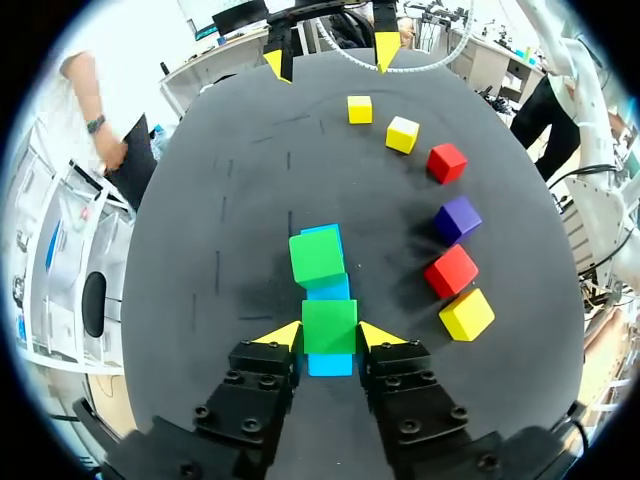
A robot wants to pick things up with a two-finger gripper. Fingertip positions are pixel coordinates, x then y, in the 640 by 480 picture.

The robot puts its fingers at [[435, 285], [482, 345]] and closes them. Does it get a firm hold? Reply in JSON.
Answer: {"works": false, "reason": "blocked"}

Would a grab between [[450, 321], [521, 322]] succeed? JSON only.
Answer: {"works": false, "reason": "finger_hits_object"}

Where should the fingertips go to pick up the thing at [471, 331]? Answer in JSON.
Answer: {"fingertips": [[438, 346], [480, 288]]}

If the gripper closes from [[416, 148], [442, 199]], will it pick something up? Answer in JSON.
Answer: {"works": false, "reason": "blocked"}

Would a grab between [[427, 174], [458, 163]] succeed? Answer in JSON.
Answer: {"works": true}

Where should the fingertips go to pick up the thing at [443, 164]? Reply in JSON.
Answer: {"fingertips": [[419, 174], [468, 167]]}

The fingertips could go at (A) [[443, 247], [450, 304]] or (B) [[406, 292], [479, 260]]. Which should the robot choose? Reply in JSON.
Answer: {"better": "B", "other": "blocked"}

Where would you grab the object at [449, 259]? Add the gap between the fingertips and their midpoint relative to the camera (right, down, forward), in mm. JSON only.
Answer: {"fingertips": [[405, 288], [480, 263]], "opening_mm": 80, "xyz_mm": [101, 27, 160]}

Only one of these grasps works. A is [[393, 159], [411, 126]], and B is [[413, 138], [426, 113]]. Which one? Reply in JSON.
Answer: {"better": "A", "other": "finger_hits_object"}

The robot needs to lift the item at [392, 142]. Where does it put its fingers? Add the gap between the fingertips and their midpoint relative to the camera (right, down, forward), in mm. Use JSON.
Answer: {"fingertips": [[382, 133], [422, 148]], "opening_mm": 53, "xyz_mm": [88, -126, 222]}

